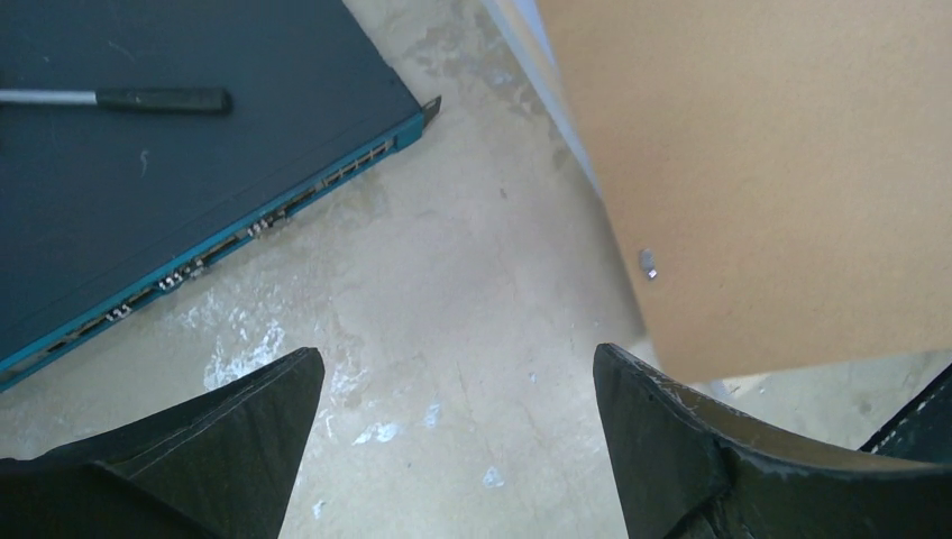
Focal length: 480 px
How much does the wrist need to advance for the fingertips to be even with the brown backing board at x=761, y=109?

17.9 cm

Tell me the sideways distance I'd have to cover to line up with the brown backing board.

17.1 cm right

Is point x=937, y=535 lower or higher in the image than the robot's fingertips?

lower

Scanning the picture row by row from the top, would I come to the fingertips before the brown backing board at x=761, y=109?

no

